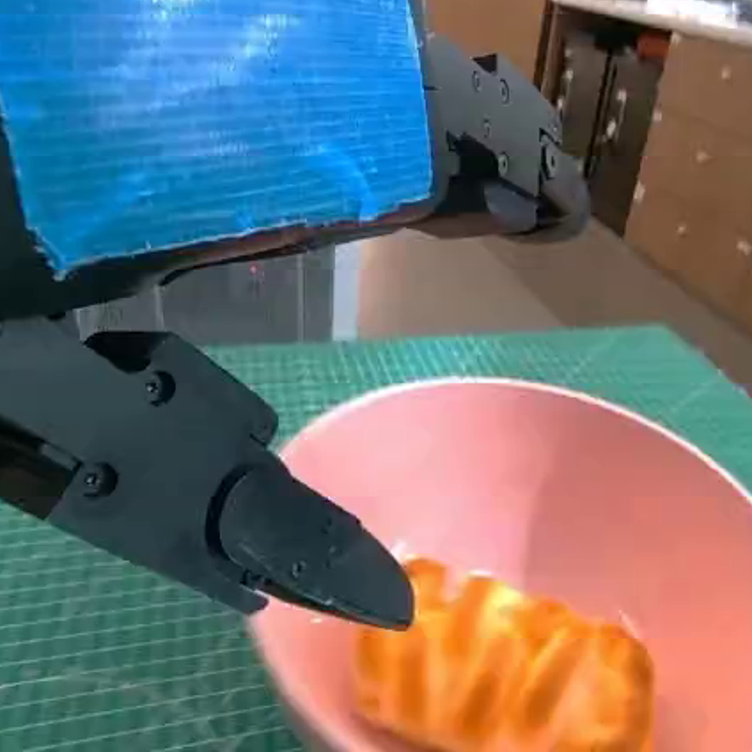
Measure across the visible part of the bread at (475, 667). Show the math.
True size ≈ 10.1 cm
Opposite edges: (358, 630), (653, 725)
Size in pixels = sqrt((653 - 358)^2 + (725 - 630)^2) = 310 px
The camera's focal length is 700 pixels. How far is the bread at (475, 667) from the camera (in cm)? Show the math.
Depth = focal length * true size / size in pixels = 700 * 10.1 / 310 = 22.8 cm
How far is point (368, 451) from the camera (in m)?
0.307
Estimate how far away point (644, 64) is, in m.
2.459
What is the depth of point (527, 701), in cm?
21.6
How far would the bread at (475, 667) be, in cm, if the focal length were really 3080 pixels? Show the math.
Depth = focal length * true size / size in pixels = 3080 * 10.1 / 310 = 100.3 cm
